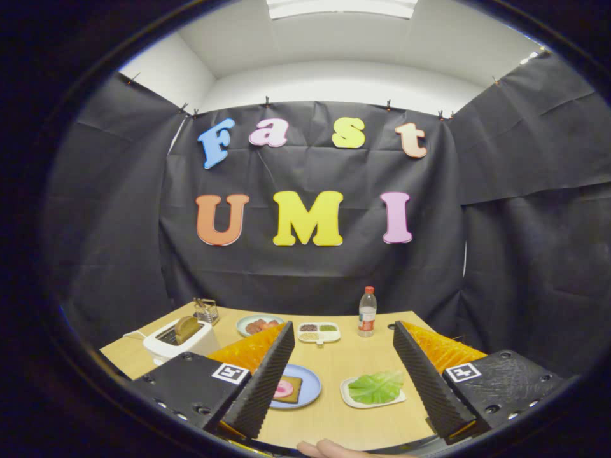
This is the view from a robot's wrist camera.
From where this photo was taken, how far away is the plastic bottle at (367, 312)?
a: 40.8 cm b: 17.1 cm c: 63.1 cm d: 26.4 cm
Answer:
c
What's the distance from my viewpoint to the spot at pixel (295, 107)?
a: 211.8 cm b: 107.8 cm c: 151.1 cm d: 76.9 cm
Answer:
b
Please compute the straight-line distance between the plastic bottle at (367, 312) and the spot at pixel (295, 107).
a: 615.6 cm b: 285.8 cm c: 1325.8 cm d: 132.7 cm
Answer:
d
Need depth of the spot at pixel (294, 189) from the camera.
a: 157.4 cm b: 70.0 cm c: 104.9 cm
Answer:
c
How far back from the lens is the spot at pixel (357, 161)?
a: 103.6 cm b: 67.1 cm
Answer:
a
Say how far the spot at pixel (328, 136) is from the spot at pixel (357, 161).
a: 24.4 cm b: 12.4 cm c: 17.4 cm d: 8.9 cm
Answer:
a
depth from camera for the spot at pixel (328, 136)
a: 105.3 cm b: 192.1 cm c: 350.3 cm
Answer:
a
